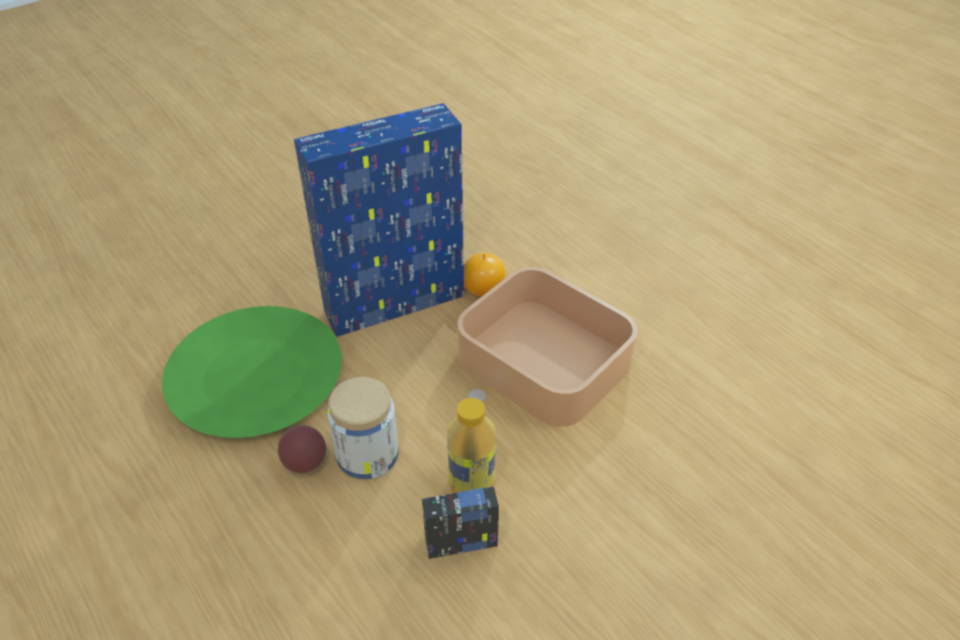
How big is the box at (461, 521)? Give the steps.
Physical span ≈ 7.9 cm
Edge pixels: (424, 528), (498, 516)
Span in the image = √((498 - 424)² + (528 - 516)²) = 75 px
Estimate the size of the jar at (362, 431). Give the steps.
Physical span ≈ 12.2 cm
Edge pixels: (357, 377), (368, 478)
Span in the image = √((368 - 357)² + (478 - 377)²) = 102 px
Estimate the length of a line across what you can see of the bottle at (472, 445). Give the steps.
Physical span ≈ 5.2 cm
Edge pixels: (447, 445), (495, 445)
Span in the image = 495 - 447 = 48 px
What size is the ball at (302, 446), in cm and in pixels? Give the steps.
Physical span ≈ 5.4 cm
Edge pixels: (302, 425), (302, 472)
Span in the image = 472 - 425 = 47 px
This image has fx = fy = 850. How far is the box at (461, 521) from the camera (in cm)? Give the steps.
Depth = focal length · physical span / span in the image = 850 · 7.9 / 75 = 89.5 cm
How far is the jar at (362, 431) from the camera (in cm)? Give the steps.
Depth = focal length · physical span / span in the image = 850 · 12.2 / 102 = 101.7 cm
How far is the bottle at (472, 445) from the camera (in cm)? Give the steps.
Depth = focal length · physical span / span in the image = 850 · 5.2 / 48 = 92.1 cm
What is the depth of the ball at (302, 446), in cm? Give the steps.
Depth = focal length · physical span / span in the image = 850 · 5.4 / 47 = 97.7 cm
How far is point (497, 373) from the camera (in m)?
1.08
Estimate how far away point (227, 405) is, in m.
1.08
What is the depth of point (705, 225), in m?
1.35
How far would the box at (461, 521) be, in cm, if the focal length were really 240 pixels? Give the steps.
Depth = focal length · physical span / span in the image = 240 · 7.9 / 75 = 25.3 cm
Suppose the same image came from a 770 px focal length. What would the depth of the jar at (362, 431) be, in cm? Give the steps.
Depth = focal length · physical span / span in the image = 770 · 12.2 / 102 = 92.1 cm
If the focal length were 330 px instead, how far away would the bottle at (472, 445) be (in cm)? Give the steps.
Depth = focal length · physical span / span in the image = 330 · 5.2 / 48 = 35.8 cm
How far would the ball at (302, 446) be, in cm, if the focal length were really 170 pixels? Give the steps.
Depth = focal length · physical span / span in the image = 170 · 5.4 / 47 = 19.5 cm
